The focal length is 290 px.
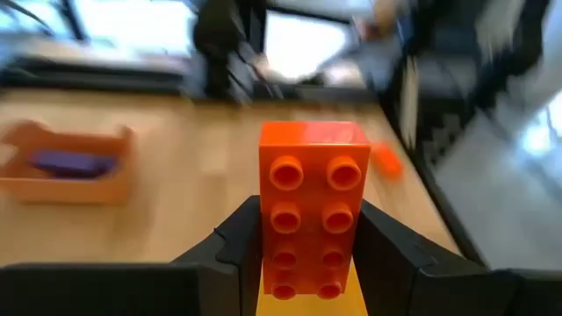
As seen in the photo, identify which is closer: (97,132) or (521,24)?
(97,132)

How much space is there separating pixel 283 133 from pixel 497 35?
0.746m

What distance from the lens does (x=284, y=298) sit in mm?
105

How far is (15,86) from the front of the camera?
0.495 metres

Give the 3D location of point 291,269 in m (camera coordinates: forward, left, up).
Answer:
(0.099, -0.003, -0.038)

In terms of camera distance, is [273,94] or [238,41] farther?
[273,94]

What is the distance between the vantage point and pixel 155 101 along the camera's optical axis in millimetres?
535

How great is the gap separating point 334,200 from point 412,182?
1.511ft

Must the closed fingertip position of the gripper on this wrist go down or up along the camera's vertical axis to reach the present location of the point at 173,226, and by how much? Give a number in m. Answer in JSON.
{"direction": "down", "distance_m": 0.066}

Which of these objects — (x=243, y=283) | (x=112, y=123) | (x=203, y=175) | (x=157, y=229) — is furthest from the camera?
(x=112, y=123)

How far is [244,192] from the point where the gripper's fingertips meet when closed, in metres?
0.322

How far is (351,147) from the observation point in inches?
3.14

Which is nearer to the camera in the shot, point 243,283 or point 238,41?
point 243,283

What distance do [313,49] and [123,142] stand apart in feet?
1.907

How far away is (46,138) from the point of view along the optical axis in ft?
1.272

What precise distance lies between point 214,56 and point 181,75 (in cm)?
11.9

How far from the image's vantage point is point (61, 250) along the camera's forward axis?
1.062ft

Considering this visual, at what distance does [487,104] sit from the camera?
0.653 m

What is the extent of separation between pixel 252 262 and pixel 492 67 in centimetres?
75.6

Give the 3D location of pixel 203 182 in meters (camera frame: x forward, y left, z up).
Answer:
(0.425, 0.120, -0.032)

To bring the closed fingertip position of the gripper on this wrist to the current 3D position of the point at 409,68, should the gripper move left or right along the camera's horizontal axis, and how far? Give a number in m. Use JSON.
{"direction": "right", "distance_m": 0.239}

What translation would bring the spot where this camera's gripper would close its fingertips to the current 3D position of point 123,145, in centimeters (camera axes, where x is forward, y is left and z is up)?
(28.9, 23.7, 4.1)

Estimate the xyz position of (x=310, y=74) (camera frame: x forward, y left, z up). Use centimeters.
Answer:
(64.6, -6.1, 19.7)

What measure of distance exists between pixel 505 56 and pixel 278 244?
0.728m

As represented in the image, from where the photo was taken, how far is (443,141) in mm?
711

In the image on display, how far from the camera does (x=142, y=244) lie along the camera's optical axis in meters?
0.345

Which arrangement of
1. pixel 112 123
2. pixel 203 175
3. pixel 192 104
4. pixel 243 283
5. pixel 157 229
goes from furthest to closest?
1. pixel 192 104
2. pixel 112 123
3. pixel 203 175
4. pixel 157 229
5. pixel 243 283
